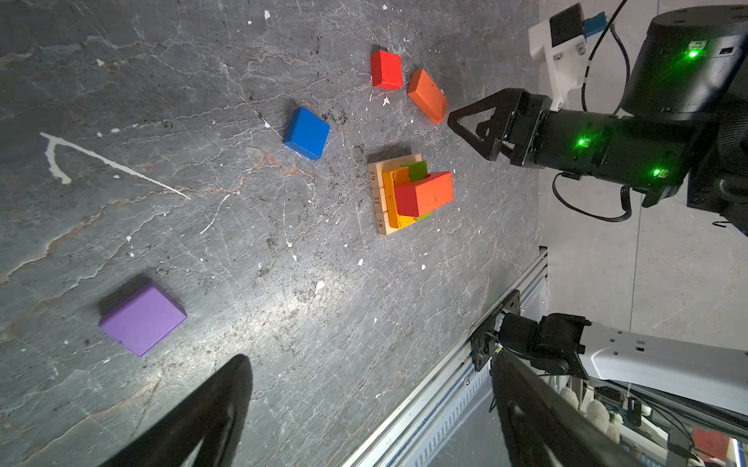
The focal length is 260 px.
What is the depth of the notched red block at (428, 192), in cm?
26.0
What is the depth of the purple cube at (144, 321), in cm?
15.0
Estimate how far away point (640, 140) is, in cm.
22.1
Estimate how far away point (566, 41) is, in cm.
25.4
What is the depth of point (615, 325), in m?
0.653
